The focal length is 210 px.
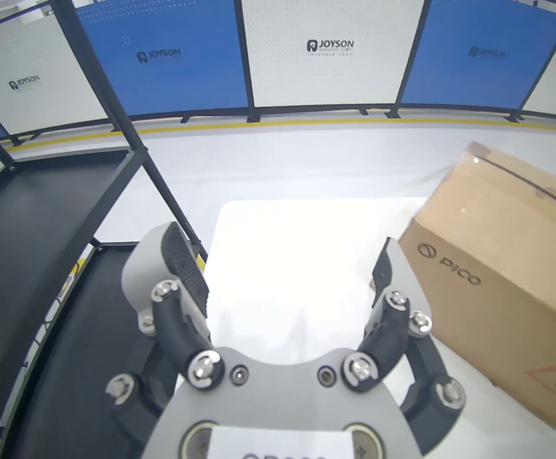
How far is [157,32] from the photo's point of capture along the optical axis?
151.4 centimetres

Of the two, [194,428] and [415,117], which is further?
[415,117]

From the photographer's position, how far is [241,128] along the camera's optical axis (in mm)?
1993

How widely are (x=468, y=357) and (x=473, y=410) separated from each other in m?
0.063

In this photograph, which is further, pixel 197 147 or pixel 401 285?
pixel 197 147

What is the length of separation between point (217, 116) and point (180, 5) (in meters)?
0.844

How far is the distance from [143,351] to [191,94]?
2369mm

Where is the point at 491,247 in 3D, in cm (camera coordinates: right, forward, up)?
(19.6, 18.4, -1.8)

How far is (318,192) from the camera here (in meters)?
1.430

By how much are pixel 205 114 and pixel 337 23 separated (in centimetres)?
138.0

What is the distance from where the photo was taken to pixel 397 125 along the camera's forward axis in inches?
78.20

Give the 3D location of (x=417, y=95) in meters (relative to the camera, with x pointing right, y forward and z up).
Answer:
(1.351, 2.008, 1.350)

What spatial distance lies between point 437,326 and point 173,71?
2.398 meters

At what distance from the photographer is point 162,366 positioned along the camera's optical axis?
7.9cm

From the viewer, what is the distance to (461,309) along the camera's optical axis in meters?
0.223

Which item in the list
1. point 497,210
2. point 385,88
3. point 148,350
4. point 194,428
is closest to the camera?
point 194,428

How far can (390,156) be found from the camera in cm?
167.6

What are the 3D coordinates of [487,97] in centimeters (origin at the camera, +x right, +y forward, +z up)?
(219.8, 201.7, 142.9)

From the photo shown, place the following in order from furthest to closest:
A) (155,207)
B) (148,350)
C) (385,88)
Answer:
(385,88)
(155,207)
(148,350)

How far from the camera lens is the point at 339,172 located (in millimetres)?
1559

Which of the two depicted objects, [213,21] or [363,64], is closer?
[213,21]

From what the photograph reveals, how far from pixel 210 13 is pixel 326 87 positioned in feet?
3.622

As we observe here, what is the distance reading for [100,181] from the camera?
34.8cm
